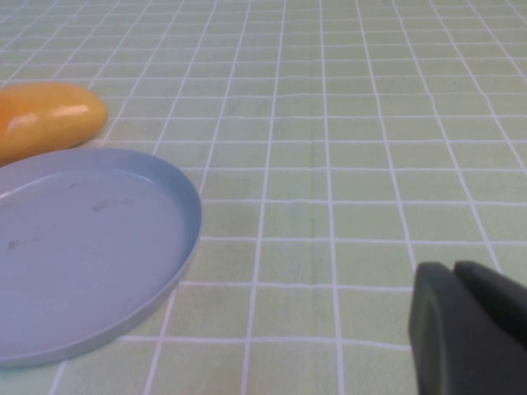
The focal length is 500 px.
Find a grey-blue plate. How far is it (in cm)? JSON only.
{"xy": [82, 247], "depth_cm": 34.4}
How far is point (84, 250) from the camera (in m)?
0.341
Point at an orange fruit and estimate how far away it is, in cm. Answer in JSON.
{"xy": [45, 119], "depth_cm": 40.6}
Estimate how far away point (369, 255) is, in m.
0.333
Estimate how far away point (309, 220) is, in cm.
36.2
